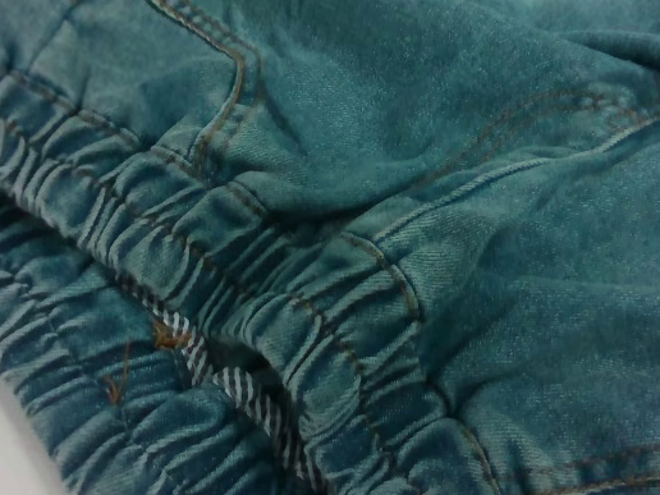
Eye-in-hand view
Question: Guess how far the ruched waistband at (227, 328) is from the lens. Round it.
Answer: 21 cm

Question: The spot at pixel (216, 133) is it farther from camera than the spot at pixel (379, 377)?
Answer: yep

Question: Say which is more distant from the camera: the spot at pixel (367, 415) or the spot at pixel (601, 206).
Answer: the spot at pixel (601, 206)

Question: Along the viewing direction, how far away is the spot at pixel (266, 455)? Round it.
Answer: 20 cm

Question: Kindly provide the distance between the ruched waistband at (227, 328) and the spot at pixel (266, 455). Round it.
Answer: 4 cm

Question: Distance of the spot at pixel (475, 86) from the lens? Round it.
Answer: 28 cm

